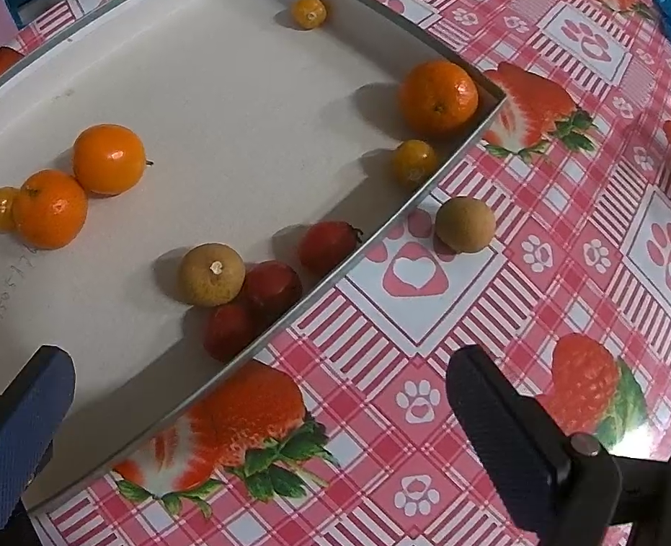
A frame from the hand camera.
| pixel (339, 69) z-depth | 24 cm |
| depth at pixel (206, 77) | 23 cm |
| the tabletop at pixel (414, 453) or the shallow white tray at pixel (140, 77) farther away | The shallow white tray |
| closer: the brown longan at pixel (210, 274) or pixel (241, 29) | The brown longan at pixel (210, 274) |
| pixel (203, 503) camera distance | 16 cm |
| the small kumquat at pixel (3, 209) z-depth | 17 cm |
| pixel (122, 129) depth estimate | 18 cm |
